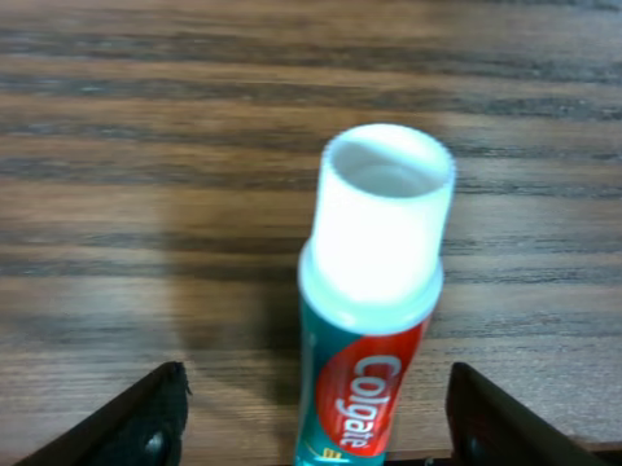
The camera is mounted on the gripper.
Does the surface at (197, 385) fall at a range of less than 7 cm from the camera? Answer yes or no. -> No
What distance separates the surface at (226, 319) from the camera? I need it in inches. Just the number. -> 3.6
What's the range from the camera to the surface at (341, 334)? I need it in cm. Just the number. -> 6.2
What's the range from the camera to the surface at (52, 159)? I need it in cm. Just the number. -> 6.3
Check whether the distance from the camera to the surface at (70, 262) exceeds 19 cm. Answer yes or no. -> No
